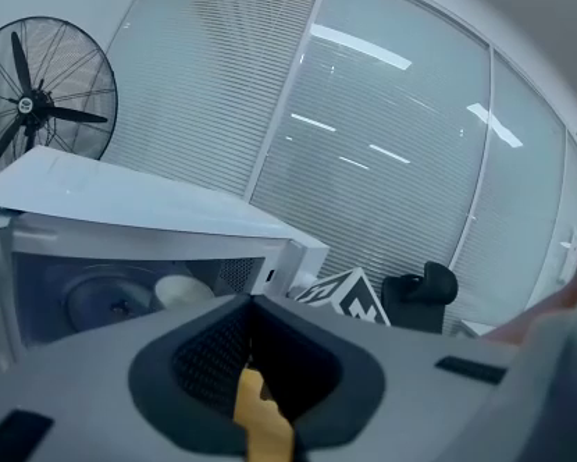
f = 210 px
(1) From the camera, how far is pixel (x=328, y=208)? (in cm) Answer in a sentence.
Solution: It's about 90.6 cm away.
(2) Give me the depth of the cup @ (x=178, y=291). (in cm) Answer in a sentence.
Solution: It's 26.3 cm away.
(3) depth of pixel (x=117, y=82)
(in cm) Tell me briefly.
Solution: About 71.4 cm from the camera.
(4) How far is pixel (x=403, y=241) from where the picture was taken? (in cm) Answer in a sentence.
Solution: Its depth is about 96.0 cm.
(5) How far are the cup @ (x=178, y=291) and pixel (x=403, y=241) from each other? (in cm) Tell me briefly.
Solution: Close to 97.6 cm.
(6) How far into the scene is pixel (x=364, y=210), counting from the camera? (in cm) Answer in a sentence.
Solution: It's 91.9 cm away.
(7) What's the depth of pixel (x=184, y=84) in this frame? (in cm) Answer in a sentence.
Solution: I'd say 75.5 cm.
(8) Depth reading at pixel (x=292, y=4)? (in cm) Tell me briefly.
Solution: About 69.7 cm.
